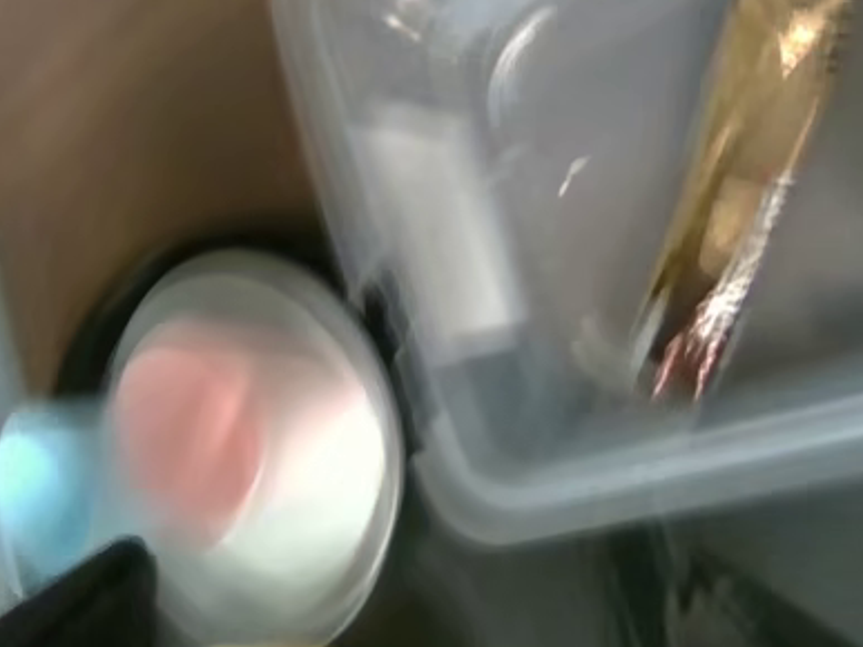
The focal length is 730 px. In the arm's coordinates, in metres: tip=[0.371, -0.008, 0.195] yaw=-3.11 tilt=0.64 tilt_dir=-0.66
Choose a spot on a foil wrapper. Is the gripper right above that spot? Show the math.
Foil wrapper: at (783, 32)
Spot straight below the gripper: (614, 436)
Error right in the picture: about 0.034 m
Error up in the picture: about 0.119 m
Picture right, in the arm's axes = (cos(yaw), sin(yaw)) = (cos(-3.11), sin(-3.11)) = (-1.000, -0.032)
Picture up, in the arm's axes = (-sin(yaw), cos(yaw)) = (0.032, -1.000)
Move = error right * picture right + error up * picture up = 0.034 * (-1.000, -0.032) + 0.119 * (0.032, -1.000) = (-0.030, -0.120) m
Goal = tip + move = (0.371, -0.008) + (-0.030, -0.120) = (0.341, -0.128) m
Length of the move = sqrt((-0.030)^2 + (-0.120)^2) = 0.124 m
Lined up (within 0.02 m)? 0.124 >= 0.02, so no
